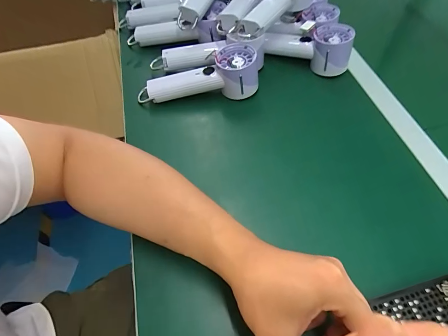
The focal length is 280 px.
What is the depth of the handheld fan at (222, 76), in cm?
45.3
